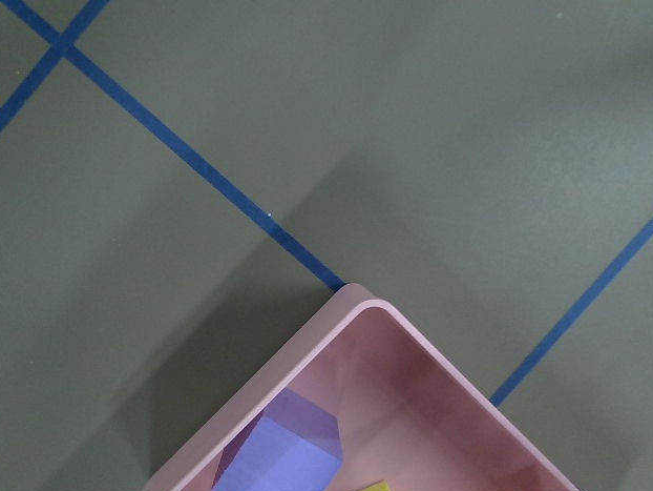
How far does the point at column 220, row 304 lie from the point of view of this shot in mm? 353 mm
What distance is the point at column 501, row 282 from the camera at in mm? 365 mm
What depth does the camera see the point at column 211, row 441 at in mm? 285 mm
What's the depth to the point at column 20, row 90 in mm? 329 mm
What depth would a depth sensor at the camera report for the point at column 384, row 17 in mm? 335 mm
